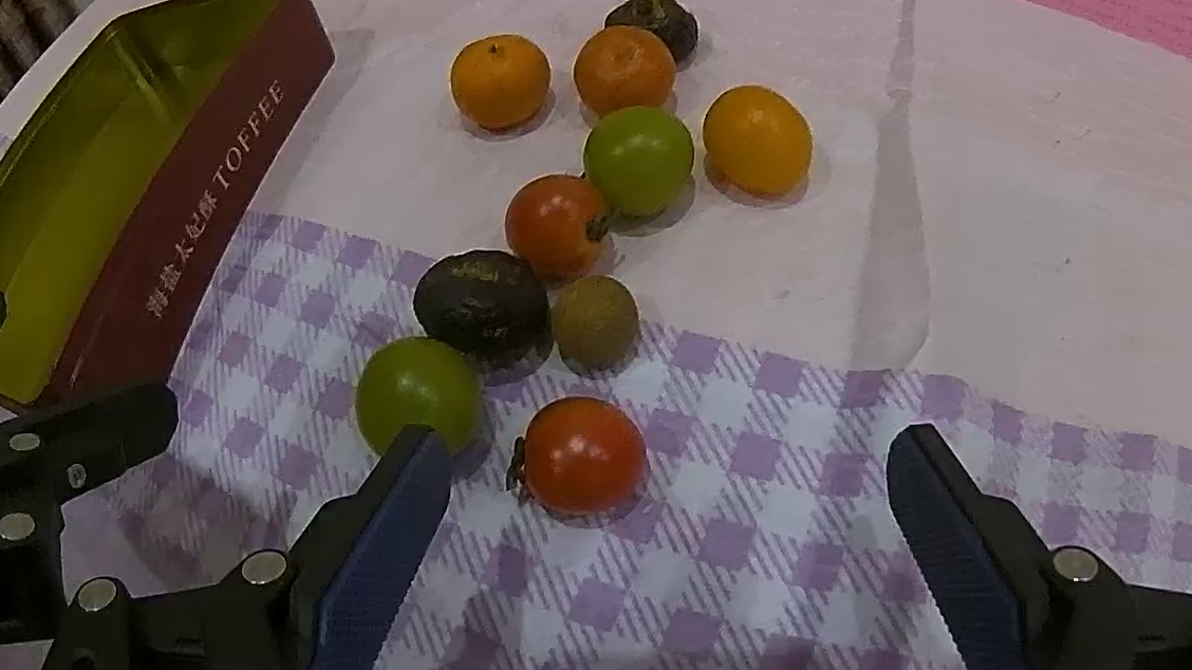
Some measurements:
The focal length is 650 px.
Q1. Suppose the picture is rotated 270 degrees counterclockwise. Is the green fruit at pixel (416, 392) then in the bottom or top half?
A1. top

Q2. To look directly at the green fruit at pixel (416, 392), should a person facing the camera head-on turn right or left?
A2. right

